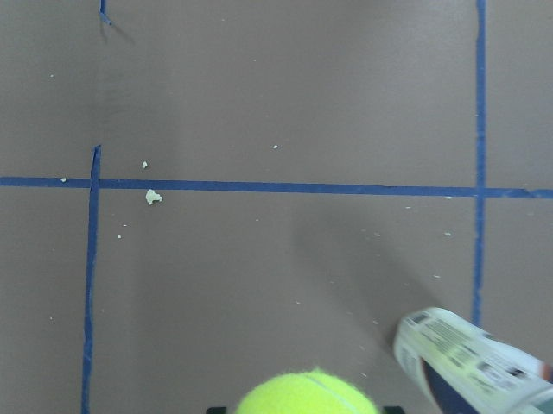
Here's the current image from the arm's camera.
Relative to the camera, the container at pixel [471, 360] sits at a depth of 0.274 metres.
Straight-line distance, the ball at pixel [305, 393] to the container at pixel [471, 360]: 0.168 metres.
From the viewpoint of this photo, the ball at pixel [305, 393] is 0.162 metres away.
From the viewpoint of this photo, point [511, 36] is 0.416 metres away.
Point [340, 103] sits 0.412 metres from the camera.
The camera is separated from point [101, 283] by 0.406 metres.
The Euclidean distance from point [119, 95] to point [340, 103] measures 0.226 metres.
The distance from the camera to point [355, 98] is 0.413 metres.
